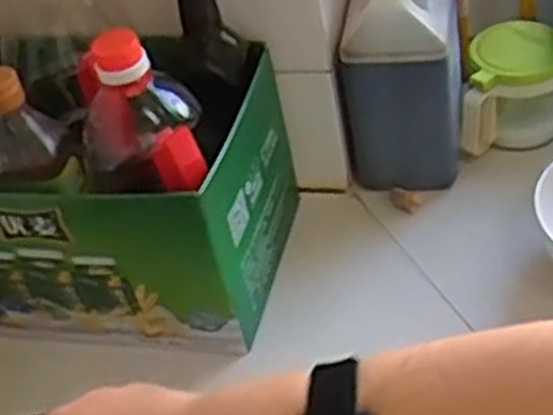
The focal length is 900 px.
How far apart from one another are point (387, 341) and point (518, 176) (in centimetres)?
20.5

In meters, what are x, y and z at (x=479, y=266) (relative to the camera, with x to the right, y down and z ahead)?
(0.177, 0.052, 0.779)

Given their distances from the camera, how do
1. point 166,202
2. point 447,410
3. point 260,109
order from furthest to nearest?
point 260,109 > point 166,202 > point 447,410

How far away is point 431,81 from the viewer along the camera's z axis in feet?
2.390

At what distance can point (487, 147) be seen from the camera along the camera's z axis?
82.8 cm

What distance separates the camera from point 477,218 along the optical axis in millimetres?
796

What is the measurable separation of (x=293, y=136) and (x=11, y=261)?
258mm

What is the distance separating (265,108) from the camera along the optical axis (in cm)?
72.4

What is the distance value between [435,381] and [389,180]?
0.462 meters

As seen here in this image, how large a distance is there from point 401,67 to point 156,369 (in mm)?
318

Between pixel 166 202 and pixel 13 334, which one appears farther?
pixel 13 334

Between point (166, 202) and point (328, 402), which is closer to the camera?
point (328, 402)

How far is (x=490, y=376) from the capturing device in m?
0.350

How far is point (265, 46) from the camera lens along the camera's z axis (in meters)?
0.732

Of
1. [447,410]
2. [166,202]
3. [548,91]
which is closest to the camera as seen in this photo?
[447,410]

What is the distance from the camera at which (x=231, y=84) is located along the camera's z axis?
0.701 m

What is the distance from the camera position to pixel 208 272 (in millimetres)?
664

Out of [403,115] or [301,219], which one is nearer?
[403,115]

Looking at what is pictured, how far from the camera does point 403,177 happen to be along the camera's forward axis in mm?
804

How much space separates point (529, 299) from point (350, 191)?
20.7cm

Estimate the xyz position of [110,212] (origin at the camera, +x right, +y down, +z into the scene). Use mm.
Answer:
(-113, 3, 633)

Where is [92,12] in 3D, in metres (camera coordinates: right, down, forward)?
(-0.137, -0.146, 0.682)

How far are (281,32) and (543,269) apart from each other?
283mm
